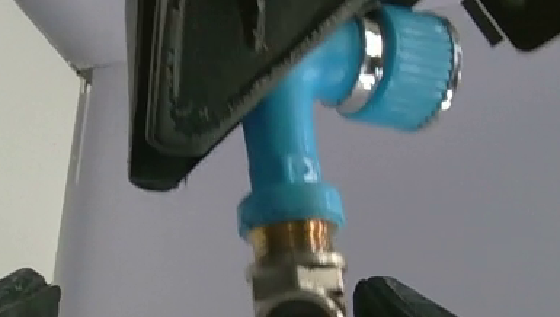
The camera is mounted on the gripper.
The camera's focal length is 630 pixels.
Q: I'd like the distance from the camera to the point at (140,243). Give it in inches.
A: ~34.1 inches
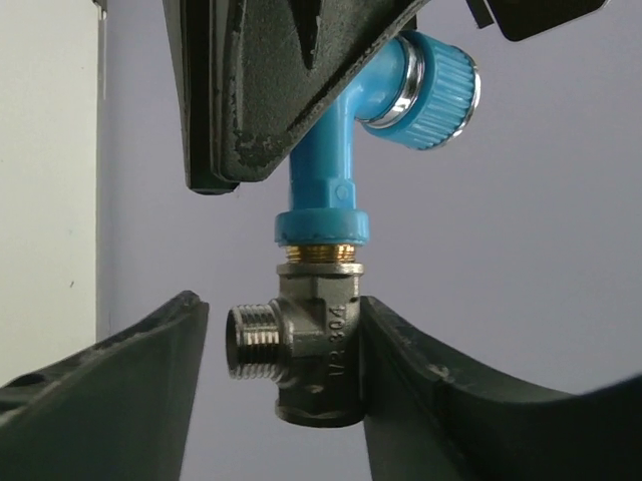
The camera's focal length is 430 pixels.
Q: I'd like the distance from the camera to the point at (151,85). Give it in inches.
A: ~31.4 inches
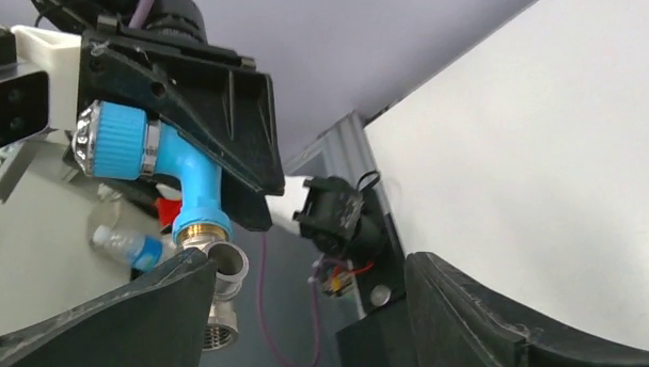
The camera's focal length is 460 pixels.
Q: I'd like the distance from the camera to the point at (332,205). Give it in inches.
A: ~22.6 inches
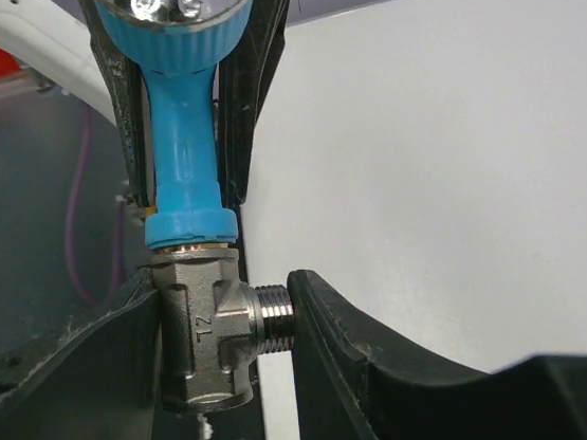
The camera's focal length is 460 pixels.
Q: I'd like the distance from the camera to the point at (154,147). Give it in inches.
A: ~5.0 inches
